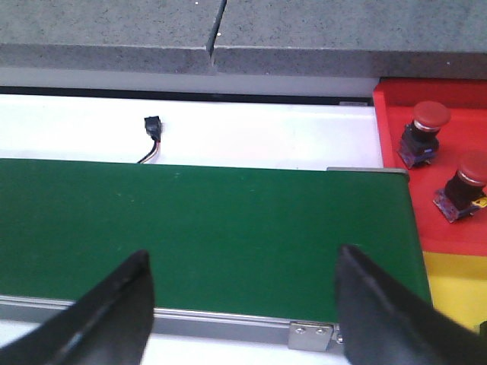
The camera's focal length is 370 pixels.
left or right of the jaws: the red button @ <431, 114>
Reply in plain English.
Relative to the end effector, the red button @ <431, 114> falls on the right.
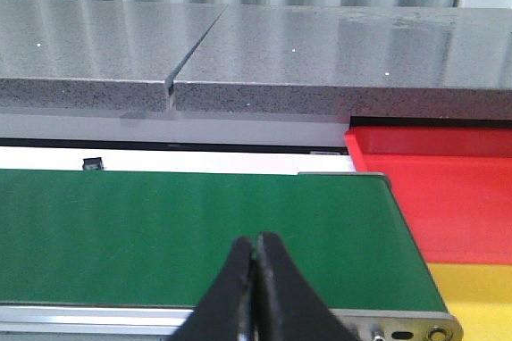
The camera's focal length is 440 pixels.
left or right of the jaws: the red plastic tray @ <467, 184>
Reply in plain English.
Relative to the end effector, the red plastic tray @ <467, 184> falls on the right.
